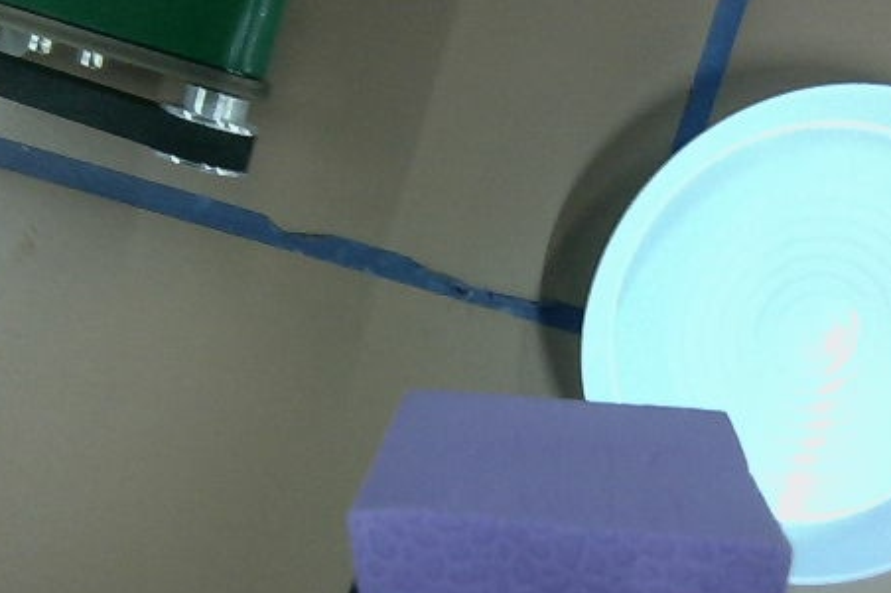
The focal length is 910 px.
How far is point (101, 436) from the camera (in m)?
0.328
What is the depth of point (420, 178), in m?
0.322
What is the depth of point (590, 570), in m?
0.125
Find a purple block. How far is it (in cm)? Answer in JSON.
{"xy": [572, 564], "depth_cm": 12.5}
